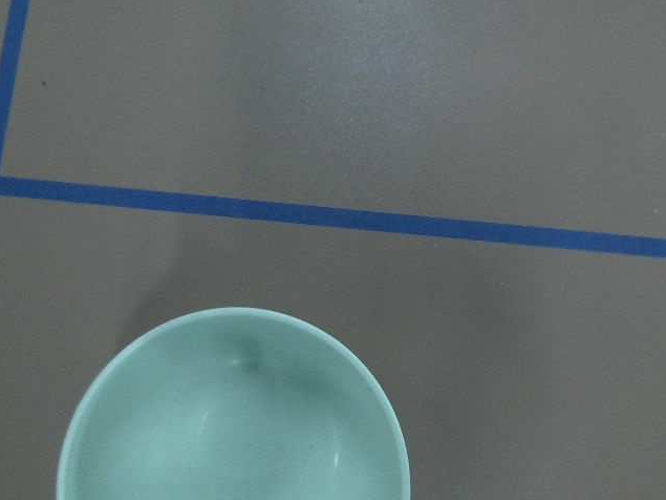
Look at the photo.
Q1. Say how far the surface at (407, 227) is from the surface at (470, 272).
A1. 0.040 m

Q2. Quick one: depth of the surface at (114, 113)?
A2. 0.252 m

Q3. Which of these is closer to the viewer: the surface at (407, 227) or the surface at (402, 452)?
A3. The surface at (402, 452)

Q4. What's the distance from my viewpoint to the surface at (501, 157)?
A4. 0.253 m

